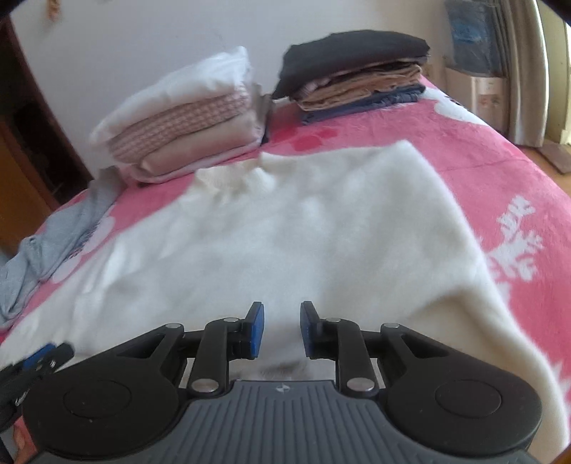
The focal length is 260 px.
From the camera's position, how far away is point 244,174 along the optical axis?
13.16 inches

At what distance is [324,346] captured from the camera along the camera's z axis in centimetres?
8.9

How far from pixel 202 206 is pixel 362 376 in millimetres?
305

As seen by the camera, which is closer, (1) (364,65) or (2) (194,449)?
(2) (194,449)

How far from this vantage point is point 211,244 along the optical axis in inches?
10.03

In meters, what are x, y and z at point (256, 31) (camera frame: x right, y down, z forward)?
(-0.125, -1.008, 0.956)

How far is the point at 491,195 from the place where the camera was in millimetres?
194

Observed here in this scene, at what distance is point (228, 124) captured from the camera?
1.296 ft

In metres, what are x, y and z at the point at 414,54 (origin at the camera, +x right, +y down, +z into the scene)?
(0.209, -0.303, 0.305)

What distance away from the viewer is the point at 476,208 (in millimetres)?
191

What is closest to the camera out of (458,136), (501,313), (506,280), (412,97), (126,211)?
(501,313)

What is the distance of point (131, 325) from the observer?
0.22 m

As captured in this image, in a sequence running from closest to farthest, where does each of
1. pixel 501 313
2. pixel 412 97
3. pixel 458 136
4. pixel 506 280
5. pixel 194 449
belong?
pixel 194 449
pixel 501 313
pixel 506 280
pixel 458 136
pixel 412 97

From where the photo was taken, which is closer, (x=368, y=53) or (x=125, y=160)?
(x=368, y=53)

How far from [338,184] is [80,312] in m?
0.33

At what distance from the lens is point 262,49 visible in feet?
3.38

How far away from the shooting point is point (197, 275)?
0.23m

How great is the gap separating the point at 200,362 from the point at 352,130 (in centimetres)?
37.7

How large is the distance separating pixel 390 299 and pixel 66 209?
65.4cm

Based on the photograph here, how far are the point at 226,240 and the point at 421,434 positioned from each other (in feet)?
0.77

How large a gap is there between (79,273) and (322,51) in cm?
55.3

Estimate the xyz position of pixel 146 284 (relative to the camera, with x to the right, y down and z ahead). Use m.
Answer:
(-0.142, 0.041, 0.249)

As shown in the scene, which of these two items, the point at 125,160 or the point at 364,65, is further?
the point at 125,160
